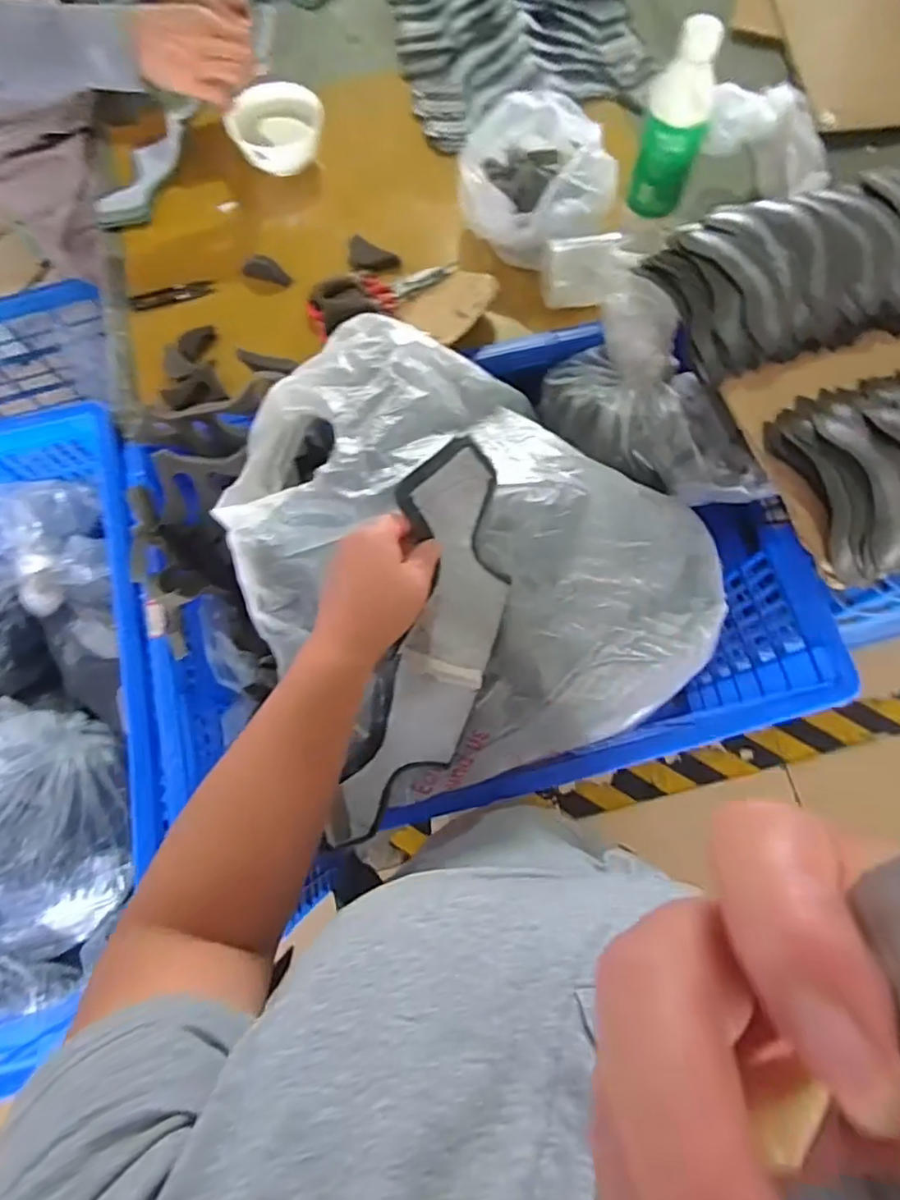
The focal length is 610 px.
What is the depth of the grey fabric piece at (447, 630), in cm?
48.6
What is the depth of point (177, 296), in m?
0.752
